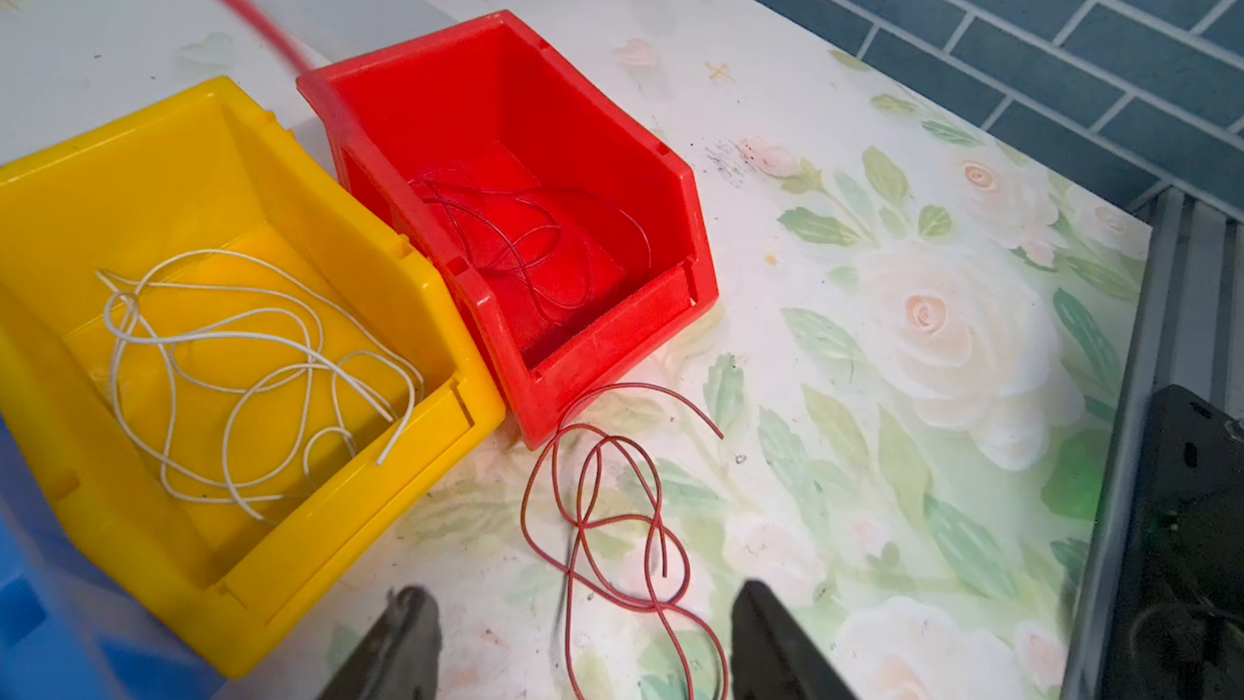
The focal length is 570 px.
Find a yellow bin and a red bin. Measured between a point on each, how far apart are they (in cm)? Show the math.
Yellow bin: pixel (353, 243), depth ≈ 22.1 cm
Red bin: pixel (675, 217), depth ≈ 26.4 cm
Gap in the image plane ≈ 13.2 cm
Depth gap = 26.4 - 22.1 = 4.3 cm
Distance = sqrt(gap in the image plane^2 + depth gap^2) = sqrt(13.2^2 + 4.3^2) = 13.9 cm
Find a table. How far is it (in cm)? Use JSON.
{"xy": [887, 183], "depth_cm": 39.4}
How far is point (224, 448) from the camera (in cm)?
22.9
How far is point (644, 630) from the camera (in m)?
0.220
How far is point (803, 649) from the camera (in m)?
0.066
